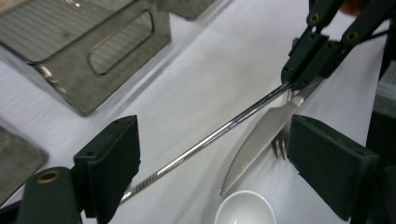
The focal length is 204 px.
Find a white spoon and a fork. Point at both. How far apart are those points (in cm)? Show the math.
White spoon: at (244, 209), depth ≈ 14.8 cm
Fork: at (280, 145), depth ≈ 18.9 cm
Difference in the image plane ≈ 5.9 cm
Depth difference = 18.9 − 14.8 = 4.1 cm
Total distance = √(difference in the image plane² + depth difference²) = √(5.9² + 4.1²) = 7.2 cm
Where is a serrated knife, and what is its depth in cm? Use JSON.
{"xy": [256, 145], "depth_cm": 17.9}
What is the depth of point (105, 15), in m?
0.299
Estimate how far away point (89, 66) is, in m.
0.178
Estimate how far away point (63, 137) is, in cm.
19.6
